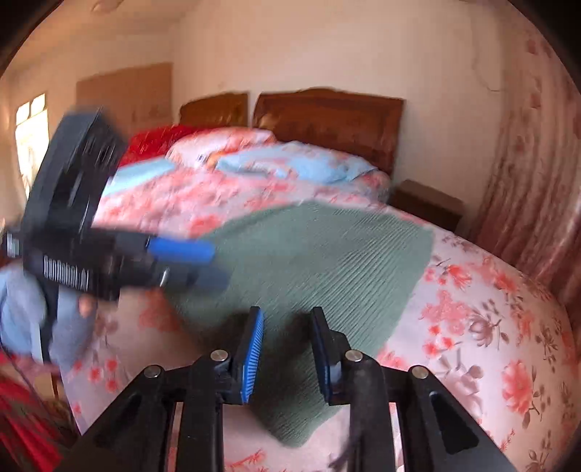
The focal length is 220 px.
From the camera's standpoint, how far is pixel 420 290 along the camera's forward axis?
0.24m

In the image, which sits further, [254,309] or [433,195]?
[433,195]

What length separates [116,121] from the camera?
8.028 feet

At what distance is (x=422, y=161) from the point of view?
1322 millimetres

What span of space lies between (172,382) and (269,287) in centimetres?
9.6

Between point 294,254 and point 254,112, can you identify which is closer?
point 294,254

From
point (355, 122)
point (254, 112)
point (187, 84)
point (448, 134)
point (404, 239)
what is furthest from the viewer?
point (187, 84)

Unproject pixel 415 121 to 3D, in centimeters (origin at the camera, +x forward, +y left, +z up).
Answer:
(120.7, -93.7, 95.0)

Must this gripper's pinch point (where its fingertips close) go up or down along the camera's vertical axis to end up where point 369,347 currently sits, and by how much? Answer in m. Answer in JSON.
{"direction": "down", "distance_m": 0.022}

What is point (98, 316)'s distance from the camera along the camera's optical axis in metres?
0.19

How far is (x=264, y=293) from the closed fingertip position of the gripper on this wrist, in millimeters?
25

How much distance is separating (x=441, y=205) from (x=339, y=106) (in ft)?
3.57

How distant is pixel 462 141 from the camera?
101.8 cm

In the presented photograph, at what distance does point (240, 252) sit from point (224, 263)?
0.059 feet

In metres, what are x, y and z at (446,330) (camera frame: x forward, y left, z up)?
(0.189, -0.177, -0.085)

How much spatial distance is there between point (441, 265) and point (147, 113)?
4.53 meters

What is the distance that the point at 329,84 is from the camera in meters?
1.48

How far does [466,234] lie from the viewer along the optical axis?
1.27 metres

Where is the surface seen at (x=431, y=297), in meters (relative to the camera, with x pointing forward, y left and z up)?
(0.230, -0.180, -0.054)

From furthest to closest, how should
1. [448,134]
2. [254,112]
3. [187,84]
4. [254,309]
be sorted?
[187,84] > [254,112] > [448,134] > [254,309]

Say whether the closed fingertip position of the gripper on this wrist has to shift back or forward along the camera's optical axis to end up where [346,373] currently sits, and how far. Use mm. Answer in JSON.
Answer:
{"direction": "back", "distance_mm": 58}

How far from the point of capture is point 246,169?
969 millimetres

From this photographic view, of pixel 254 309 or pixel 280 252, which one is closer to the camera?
pixel 254 309

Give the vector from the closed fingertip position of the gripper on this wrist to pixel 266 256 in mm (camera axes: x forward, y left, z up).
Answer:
(51, 17, 34)

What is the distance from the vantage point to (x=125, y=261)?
0.290ft

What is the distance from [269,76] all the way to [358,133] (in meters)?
1.21

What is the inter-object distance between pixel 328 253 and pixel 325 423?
0.14 metres
